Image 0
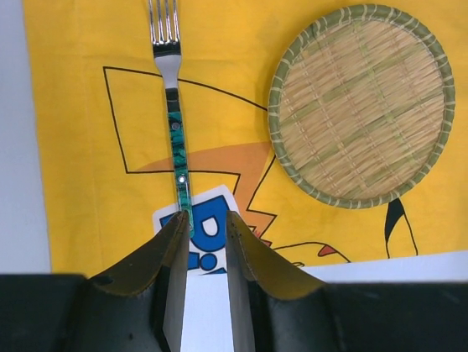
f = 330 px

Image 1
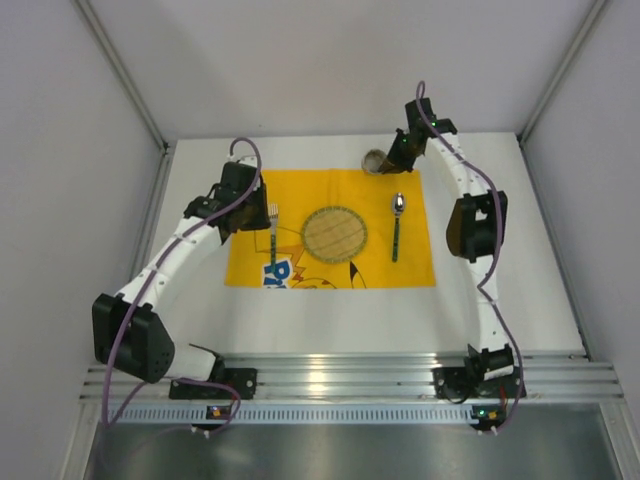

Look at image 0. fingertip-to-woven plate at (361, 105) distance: 22.8 centimeters
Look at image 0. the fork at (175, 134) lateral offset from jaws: left: 2.7 centimeters
